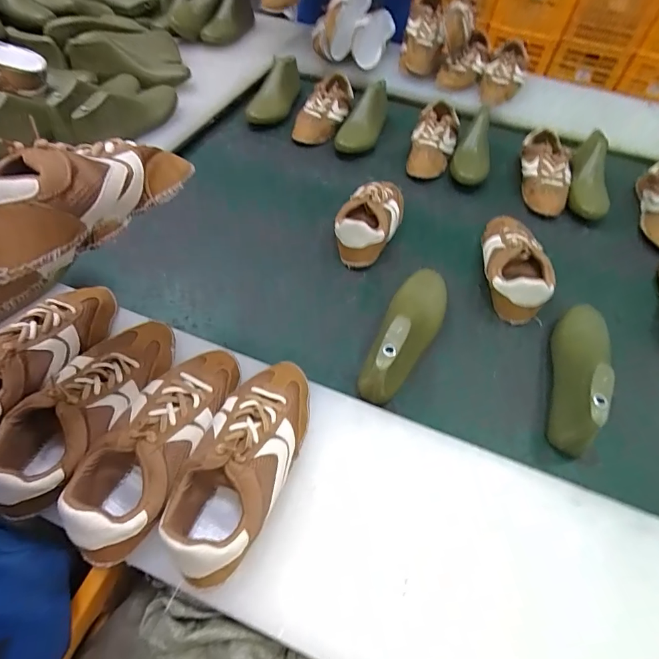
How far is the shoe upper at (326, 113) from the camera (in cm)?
91.2
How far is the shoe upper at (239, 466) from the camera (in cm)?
40.8
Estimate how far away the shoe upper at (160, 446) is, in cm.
41.0
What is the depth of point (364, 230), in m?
0.684
